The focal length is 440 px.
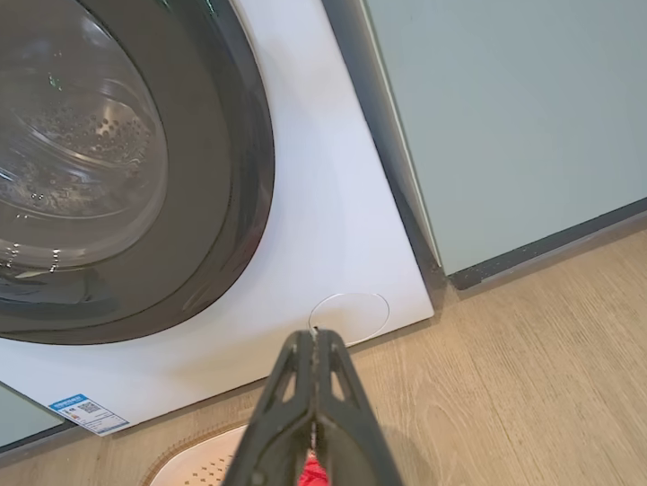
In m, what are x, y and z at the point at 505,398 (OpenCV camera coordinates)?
(0.228, 0.195, 0.546)

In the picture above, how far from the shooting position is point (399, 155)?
1.597 ft

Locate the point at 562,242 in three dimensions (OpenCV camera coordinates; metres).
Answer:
(0.326, 0.000, 0.611)

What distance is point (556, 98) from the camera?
47.5cm

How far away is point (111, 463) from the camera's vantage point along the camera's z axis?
2.350 feet

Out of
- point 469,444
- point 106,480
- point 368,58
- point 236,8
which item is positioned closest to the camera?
point 236,8

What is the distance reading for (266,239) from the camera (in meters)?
0.506

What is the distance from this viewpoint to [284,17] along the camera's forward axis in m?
0.374

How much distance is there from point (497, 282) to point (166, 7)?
566mm

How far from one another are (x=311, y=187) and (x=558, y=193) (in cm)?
31.1

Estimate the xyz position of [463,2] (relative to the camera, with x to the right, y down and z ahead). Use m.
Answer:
(0.124, -0.213, 0.405)

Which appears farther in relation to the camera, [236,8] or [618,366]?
[618,366]

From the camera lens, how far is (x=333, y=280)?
564 millimetres

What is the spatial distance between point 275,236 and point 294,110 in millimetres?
147

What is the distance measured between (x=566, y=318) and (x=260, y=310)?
0.410 meters

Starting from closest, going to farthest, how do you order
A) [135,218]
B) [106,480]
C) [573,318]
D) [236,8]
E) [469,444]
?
[236,8]
[135,218]
[469,444]
[573,318]
[106,480]

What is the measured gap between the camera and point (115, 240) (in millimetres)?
489

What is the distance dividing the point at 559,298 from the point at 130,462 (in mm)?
719

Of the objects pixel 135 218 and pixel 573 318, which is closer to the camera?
pixel 135 218

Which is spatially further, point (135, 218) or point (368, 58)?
point (135, 218)

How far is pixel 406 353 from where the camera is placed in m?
0.649

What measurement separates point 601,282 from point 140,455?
2.484 ft

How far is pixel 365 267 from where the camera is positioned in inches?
21.93
